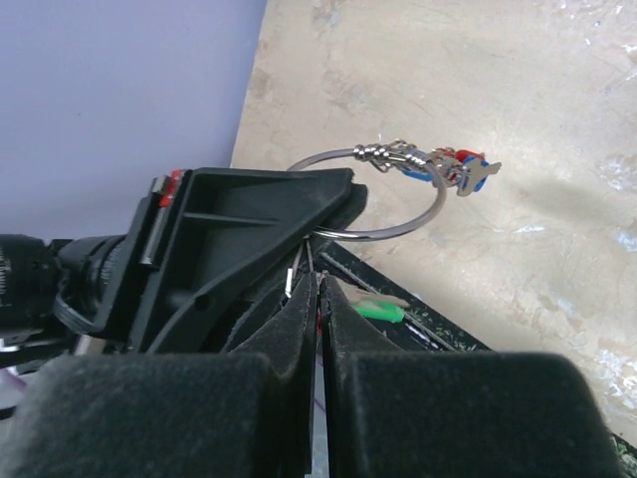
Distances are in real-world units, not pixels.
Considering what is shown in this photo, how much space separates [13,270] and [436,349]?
361 mm

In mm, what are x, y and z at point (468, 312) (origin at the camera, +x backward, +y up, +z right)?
(-388, -68, 143)

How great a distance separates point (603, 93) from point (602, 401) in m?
0.24

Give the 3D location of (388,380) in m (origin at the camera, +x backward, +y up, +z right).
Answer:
(-0.033, -0.012, 0.005)

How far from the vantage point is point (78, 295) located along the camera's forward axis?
21.5 centimetres

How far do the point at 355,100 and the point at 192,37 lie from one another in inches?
10.95

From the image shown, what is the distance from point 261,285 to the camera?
0.18m

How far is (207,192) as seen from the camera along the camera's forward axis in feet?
0.62

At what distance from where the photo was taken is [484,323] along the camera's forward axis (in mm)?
377

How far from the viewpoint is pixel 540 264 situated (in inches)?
13.32

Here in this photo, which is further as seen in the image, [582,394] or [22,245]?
[22,245]

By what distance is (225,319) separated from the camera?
179mm

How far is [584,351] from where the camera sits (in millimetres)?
319

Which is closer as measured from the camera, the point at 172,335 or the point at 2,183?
the point at 172,335

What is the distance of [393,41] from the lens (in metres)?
0.43

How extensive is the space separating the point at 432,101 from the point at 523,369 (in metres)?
0.41

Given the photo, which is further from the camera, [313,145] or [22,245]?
[313,145]
